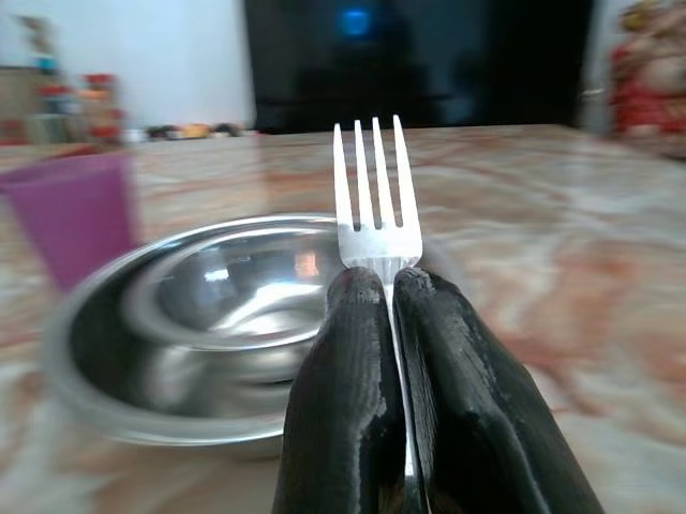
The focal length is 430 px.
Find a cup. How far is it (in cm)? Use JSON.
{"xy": [74, 209], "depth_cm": 24.2}
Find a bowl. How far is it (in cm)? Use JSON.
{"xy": [235, 289], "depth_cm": 22.2}
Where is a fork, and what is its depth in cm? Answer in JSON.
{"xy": [381, 245], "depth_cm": 12.0}
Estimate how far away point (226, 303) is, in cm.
21.6
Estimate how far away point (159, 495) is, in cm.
15.0
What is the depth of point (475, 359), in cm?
6.3
